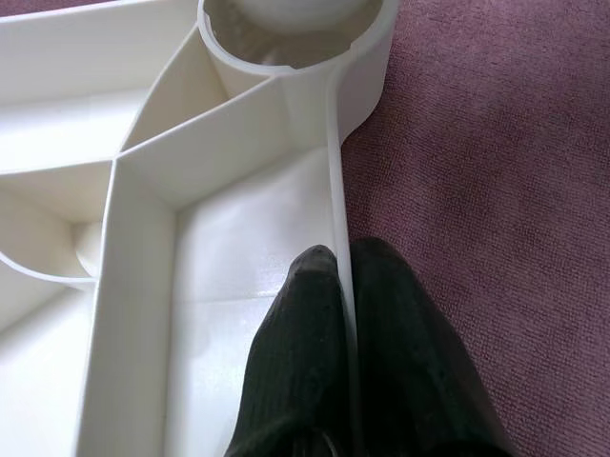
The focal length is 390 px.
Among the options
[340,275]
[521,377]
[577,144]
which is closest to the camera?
[340,275]

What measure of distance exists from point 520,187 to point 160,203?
0.118 metres

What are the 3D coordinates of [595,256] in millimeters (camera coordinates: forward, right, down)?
(111, 81, 8)

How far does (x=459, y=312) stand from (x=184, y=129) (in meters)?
0.095

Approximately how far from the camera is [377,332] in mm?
63

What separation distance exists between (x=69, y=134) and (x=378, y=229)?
0.136 meters

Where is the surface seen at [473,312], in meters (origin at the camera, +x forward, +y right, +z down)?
(0.110, 0.046, 0.024)

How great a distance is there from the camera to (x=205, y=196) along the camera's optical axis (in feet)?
0.446

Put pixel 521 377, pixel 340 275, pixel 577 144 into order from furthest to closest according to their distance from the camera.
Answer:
pixel 577 144 → pixel 521 377 → pixel 340 275

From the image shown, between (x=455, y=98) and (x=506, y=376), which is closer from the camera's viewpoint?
(x=506, y=376)

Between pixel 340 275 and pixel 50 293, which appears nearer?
pixel 340 275

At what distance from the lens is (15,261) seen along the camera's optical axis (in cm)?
12.0

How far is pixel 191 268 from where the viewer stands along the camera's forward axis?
0.422 feet

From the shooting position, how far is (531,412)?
9.9cm

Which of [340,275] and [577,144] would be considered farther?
[577,144]

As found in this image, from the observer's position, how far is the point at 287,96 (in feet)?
0.372

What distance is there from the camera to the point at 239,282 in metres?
0.123

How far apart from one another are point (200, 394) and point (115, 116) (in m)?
0.116

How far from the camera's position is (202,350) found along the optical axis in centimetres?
11.8

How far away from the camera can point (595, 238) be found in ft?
0.369

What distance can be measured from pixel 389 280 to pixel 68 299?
0.373ft

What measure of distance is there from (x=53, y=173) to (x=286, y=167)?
0.075 meters

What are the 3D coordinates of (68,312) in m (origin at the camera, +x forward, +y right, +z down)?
(0.128, -0.082, 0.028)
